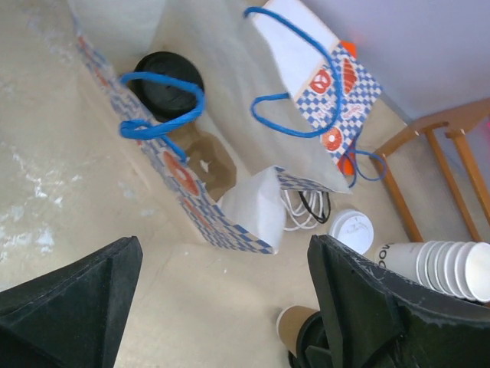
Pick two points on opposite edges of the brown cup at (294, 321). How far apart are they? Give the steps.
Physical size ~ 6.0 cm
Edges: (284, 344), (301, 306)
Size in pixels = sqrt((301 - 284)**2 + (344 - 306)**2) = 42 px
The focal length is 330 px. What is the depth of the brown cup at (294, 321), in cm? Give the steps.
Distance from the camera = focal length * physical size / size in pixels = 330 * 6.0 / 42 = 47.1 cm
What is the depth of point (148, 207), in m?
0.490
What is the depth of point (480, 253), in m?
0.499
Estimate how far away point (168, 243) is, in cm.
49.9
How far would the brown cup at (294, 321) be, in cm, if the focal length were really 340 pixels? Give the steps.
Distance from the camera = focal length * physical size / size in pixels = 340 * 6.0 / 42 = 48.6 cm
